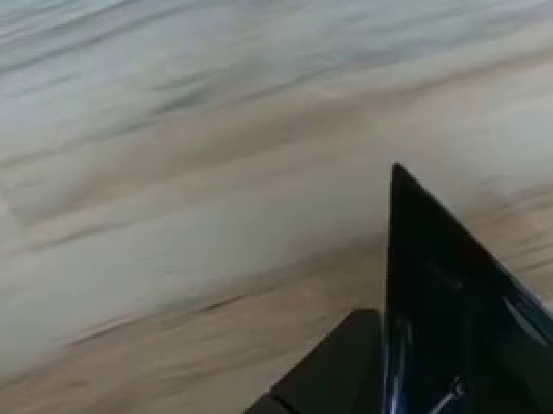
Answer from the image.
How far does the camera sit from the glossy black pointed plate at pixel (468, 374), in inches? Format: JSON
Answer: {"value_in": 3.8}
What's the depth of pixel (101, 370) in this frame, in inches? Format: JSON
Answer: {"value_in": 4.5}
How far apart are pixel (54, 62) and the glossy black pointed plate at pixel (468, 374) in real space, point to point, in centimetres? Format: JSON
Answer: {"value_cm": 7.8}
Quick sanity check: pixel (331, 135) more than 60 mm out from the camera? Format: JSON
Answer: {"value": true}
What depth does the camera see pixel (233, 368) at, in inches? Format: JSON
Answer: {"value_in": 4.5}
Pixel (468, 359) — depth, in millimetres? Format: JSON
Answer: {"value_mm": 96}
